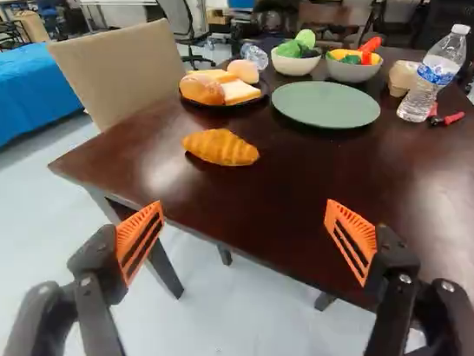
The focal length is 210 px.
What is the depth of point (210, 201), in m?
0.303
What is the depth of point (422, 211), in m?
0.287
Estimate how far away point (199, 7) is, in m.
3.308
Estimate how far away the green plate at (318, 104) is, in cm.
48.0
